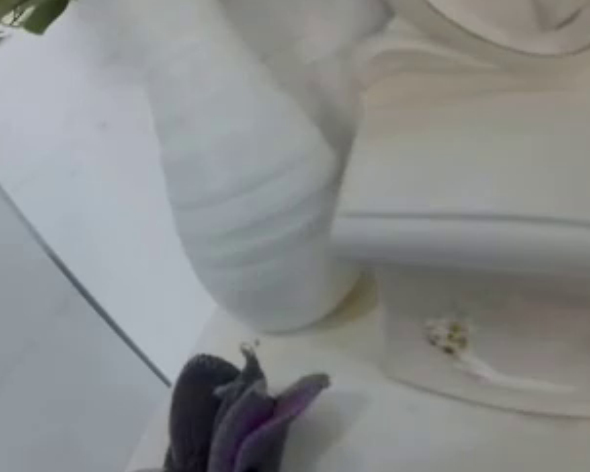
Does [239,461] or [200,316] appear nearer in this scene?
[239,461]

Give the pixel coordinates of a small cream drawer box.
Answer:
(563, 281)

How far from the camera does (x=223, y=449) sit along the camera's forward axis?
8.0cm

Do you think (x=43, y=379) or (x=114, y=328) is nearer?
(x=43, y=379)

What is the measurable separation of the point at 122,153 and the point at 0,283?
29.1cm

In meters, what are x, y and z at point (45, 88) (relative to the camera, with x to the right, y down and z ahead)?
(-0.232, -0.169, 0.230)

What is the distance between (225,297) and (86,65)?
0.803ft

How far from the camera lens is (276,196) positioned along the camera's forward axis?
12.8 cm

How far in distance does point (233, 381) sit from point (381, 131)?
123 mm

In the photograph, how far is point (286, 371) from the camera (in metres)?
0.15

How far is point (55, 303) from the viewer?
0.37m

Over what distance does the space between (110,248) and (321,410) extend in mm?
350

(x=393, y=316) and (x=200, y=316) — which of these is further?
(x=200, y=316)

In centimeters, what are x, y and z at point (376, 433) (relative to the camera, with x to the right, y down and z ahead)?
(3.9, 8.0, 10.8)

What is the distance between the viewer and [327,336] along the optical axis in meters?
0.16

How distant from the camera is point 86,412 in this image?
1.177 feet

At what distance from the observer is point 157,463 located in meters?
0.11

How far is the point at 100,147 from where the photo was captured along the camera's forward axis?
0.26 metres
